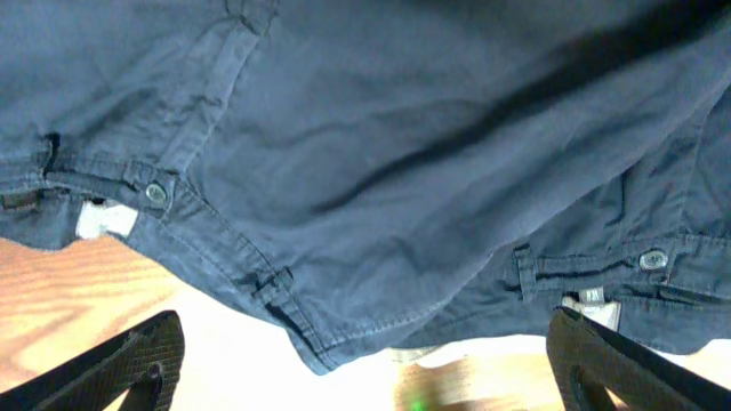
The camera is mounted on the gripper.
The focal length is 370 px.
the surface at [168, 283] camera distance: 12 inches
how much farther the surface at [471, 378] is than the surface at [627, 224]: 3 inches
range to the surface at [569, 370]: 3 inches
Euclidean the surface at [471, 378]–the surface at [569, 370]: 11 inches
the surface at [296, 252] camera depth: 10 inches
the surface at [639, 393] to the surface at [296, 252] straight line: 8 inches
